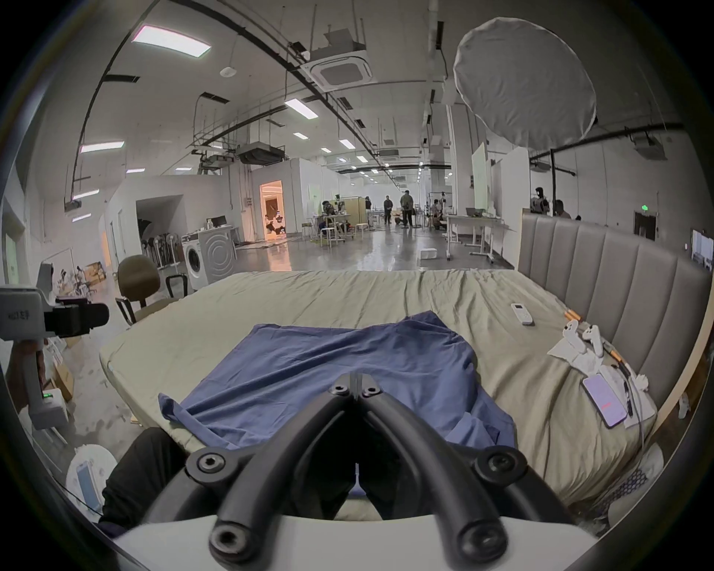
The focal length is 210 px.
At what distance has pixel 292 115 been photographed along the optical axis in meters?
5.545

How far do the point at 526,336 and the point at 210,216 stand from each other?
28.591ft

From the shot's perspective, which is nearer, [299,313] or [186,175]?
[299,313]

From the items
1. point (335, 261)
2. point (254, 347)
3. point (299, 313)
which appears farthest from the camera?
point (335, 261)

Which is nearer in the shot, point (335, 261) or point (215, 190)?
point (335, 261)

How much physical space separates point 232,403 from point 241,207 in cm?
829.2

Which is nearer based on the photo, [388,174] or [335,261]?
[335,261]

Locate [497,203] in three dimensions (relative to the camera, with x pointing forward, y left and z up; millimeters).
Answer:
(3139, -2586, 1520)

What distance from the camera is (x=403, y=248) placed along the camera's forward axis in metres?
4.537

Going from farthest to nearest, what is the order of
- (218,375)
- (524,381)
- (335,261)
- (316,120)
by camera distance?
1. (316,120)
2. (335,261)
3. (218,375)
4. (524,381)

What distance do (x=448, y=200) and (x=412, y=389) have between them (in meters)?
7.780

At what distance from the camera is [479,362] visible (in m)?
0.437

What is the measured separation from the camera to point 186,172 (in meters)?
5.451

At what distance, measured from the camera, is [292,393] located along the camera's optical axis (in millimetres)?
396

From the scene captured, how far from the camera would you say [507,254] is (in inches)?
111.45

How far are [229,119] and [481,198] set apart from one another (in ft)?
27.626

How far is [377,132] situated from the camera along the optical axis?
7.023 metres

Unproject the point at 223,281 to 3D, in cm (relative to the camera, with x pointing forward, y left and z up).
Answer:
(127.7, 93.0, 2.8)

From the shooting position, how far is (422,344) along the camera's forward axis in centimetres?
52.1

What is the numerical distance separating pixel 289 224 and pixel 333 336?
7624 mm

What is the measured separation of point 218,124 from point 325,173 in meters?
4.775

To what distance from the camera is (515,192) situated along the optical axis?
2.292 meters

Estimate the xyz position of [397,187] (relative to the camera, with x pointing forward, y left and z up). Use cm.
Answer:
(725.8, -151.0, 368.5)
